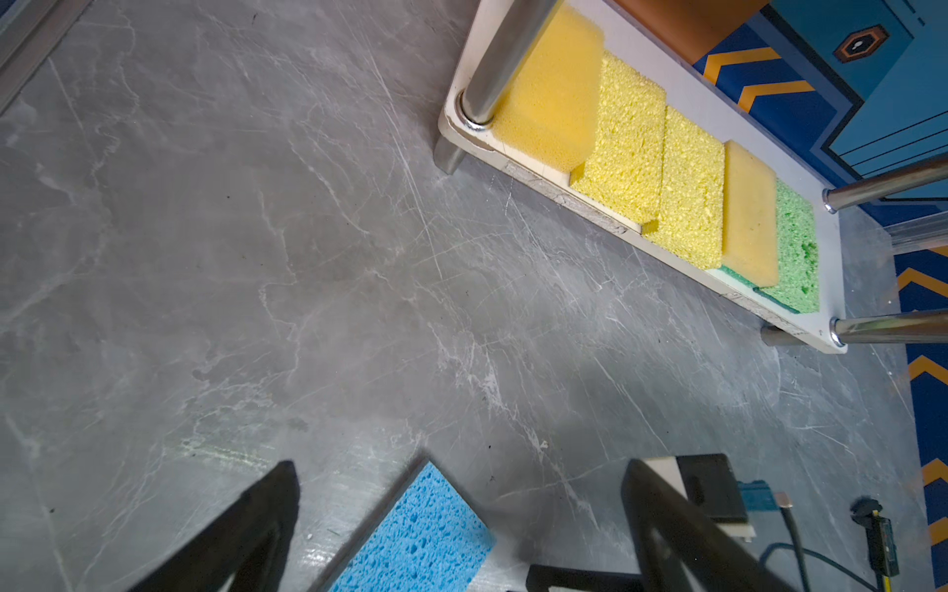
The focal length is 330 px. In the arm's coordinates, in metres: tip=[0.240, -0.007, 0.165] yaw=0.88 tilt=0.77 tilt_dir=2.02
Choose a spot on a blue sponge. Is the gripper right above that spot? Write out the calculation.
Blue sponge: at (429, 545)
Going straight down, the gripper lands at: (376, 416)
Gap right in the picture ≈ 0.037 m
Gap up in the picture ≈ -0.077 m
Picture right, in the arm's axes = (cos(yaw), sin(yaw)) = (cos(0.88), sin(0.88)) = (0.637, 0.771)
Picture up, in the arm's axes = (-sin(yaw), cos(yaw)) = (-0.771, 0.637)
Move = gap right × picture right + gap up × picture up = 0.037 × (0.637, 0.771) + (-0.077) × (-0.771, 0.637) = (0.083, -0.021) m
Goal = tip + move = (0.240, -0.007) + (0.083, -0.021) = (0.323, -0.028) m
Length of the move = √(0.083² + (-0.021)²) = 0.086 m
Lined up (within 0.02 m)? 0.086 ≥ 0.02, so no
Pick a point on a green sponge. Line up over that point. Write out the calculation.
Green sponge: at (795, 292)
Going straight down, the gripper lands at: (376, 416)
Gap right in the picture ≈ 0.368 m
Gap up in the picture ≈ 0.094 m
Picture right, in the arm's axes = (cos(yaw), sin(yaw)) = (cos(0.88), sin(0.88)) = (0.637, 0.771)
Picture up, in the arm's axes = (-sin(yaw), cos(yaw)) = (-0.771, 0.637)
Move = gap right × picture right + gap up × picture up = 0.368 × (0.637, 0.771) + 0.094 × (-0.771, 0.637) = (0.162, 0.344) m
Goal = tip + move = (0.240, -0.007) + (0.162, 0.344) = (0.402, 0.337) m
Length of the move = √(0.162² + 0.344²) = 0.380 m
Already lined up (within 0.02 m)? 0.380 ≥ 0.02, so no
